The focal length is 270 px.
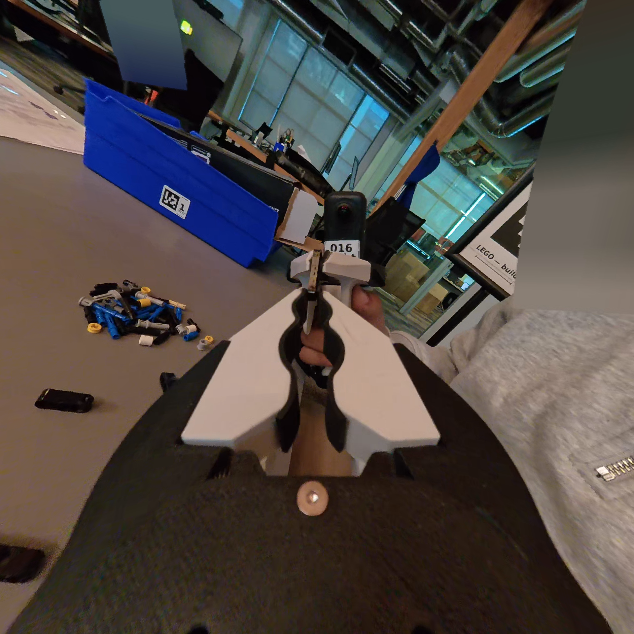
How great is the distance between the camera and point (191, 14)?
439.9 cm

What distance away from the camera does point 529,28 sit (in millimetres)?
2016

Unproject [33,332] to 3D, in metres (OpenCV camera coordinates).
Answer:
(-0.181, 0.010, 0.169)

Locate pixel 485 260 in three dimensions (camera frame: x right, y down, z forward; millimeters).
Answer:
(403, -135, 634)

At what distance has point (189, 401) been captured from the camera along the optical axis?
0.240 feet

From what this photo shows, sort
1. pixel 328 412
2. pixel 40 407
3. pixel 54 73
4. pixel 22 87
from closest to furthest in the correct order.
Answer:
pixel 328 412
pixel 40 407
pixel 22 87
pixel 54 73

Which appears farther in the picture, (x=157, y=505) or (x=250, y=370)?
(x=250, y=370)

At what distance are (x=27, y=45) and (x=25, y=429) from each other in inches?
240.86

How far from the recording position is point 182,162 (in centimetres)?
35.4

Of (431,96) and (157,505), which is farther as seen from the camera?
(431,96)

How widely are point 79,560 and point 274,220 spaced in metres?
0.375

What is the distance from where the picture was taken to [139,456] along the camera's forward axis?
0.060 meters

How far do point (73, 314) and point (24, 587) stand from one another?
155 millimetres

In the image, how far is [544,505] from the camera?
17.0 centimetres

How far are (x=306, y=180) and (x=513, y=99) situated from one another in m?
3.064

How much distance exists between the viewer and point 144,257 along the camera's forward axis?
294 millimetres

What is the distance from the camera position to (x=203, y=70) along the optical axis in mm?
1867

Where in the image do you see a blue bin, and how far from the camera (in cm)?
(178, 185), 37.1 cm
